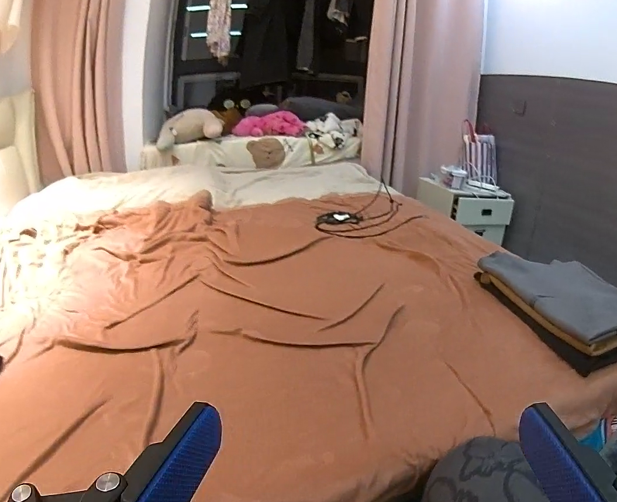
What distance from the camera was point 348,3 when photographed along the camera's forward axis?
194.9 cm

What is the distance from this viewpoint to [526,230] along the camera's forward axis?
1.76 meters

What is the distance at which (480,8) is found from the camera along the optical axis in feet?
5.69

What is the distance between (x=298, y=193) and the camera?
56.76 inches

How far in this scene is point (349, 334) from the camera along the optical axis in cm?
58.1

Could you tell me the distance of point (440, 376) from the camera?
1.544 ft

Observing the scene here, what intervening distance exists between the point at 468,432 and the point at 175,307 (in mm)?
558

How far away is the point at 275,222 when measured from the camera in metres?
1.07

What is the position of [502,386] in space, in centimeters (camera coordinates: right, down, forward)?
(28.1, 19.5, 44.0)

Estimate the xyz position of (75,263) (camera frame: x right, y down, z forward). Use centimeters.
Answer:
(-64.2, 1.0, 83.0)

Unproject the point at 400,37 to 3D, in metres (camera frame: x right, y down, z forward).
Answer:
(0.460, -1.226, 1.715)

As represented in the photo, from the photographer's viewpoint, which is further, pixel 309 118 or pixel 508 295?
pixel 309 118

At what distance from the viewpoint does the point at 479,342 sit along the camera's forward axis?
0.54 m

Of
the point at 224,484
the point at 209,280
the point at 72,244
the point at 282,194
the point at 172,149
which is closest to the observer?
the point at 224,484

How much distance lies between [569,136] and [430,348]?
1.60 meters

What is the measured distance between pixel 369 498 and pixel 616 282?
158.7 cm

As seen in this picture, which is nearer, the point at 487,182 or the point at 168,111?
the point at 487,182

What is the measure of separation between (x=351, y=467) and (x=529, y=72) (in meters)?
2.16

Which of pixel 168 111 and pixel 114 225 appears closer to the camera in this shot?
pixel 114 225

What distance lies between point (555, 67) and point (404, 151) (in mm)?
1034

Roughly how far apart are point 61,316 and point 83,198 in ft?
2.35

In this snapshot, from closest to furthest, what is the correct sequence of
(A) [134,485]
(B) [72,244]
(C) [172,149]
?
(A) [134,485], (B) [72,244], (C) [172,149]

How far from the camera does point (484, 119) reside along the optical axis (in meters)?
2.02
